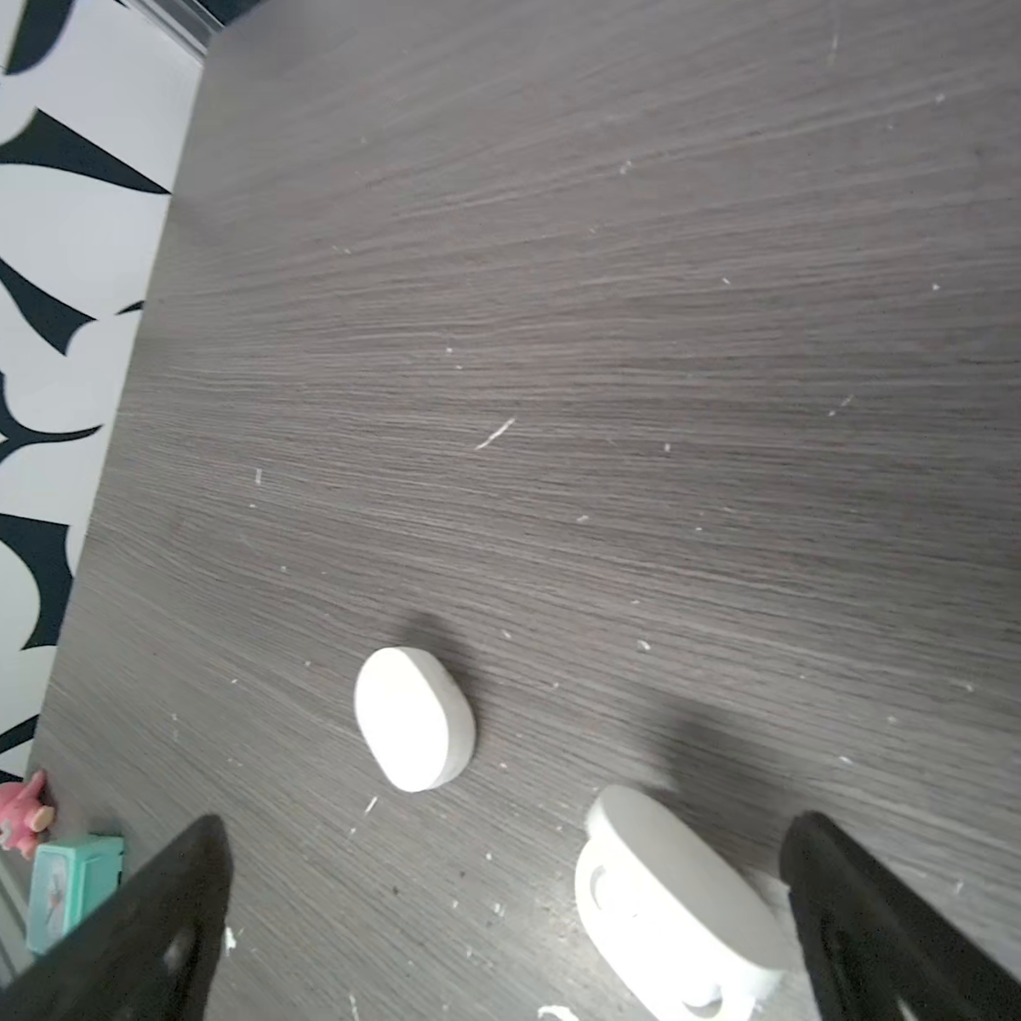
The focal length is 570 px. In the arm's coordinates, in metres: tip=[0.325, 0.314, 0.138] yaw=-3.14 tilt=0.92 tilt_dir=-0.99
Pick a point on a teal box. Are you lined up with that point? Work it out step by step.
Teal box: pixel (75, 866)
Going straight down, the gripper lands at: (722, 759)
Offset right in the image ≈ -0.398 m
Offset up in the image ≈ -0.081 m
Image right, in the arm's axes = (cos(yaw), sin(yaw)) = (cos(-3.14), sin(-3.14)) = (-1.000, -0.002)
Image up, in the arm's axes = (-sin(yaw), cos(yaw)) = (0.002, -1.000)
Move = offset right × image right + offset up × image up = -0.398 × (-1.000, -0.002) + (-0.081) × (0.002, -1.000) = (0.398, 0.082) m
New position = tip + move = (0.325, 0.314) + (0.398, 0.082) = (0.723, 0.396) m
Length of the move = √(0.398² + 0.082²) = 0.406 m
Lined up (within 0.02 m)? 0.406 ≥ 0.02, so no
